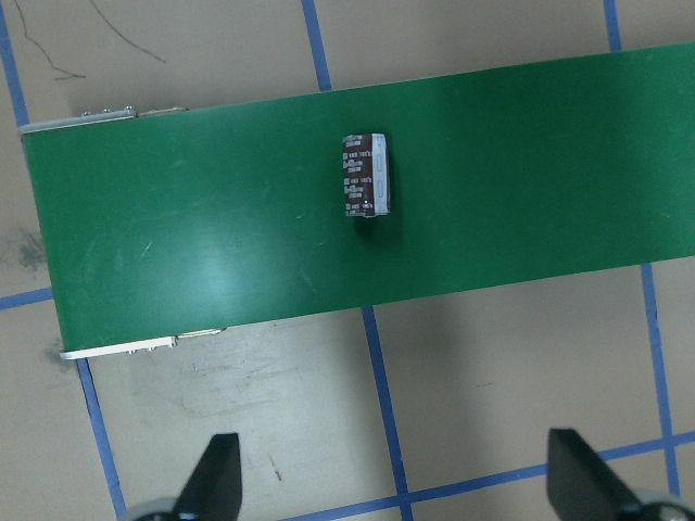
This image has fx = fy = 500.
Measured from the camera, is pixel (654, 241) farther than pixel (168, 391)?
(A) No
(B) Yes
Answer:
(A)
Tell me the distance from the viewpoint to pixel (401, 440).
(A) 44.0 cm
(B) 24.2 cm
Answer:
(A)
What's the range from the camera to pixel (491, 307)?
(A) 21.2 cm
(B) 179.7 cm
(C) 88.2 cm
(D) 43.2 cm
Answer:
(D)
